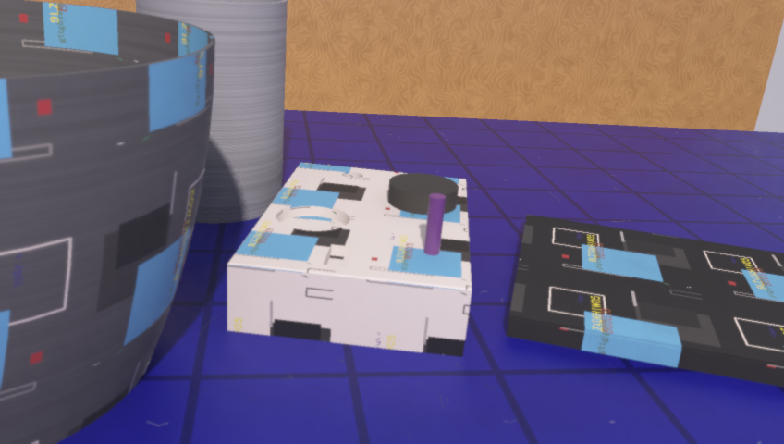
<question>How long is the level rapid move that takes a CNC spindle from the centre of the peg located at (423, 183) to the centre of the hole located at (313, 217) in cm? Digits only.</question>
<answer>5.9</answer>
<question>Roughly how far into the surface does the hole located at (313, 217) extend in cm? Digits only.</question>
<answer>0.6</answer>
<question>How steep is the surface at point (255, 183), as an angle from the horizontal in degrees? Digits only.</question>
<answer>90</answer>
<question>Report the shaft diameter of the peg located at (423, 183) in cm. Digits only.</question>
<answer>3.4</answer>
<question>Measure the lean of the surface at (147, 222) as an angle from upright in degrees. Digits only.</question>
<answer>9</answer>
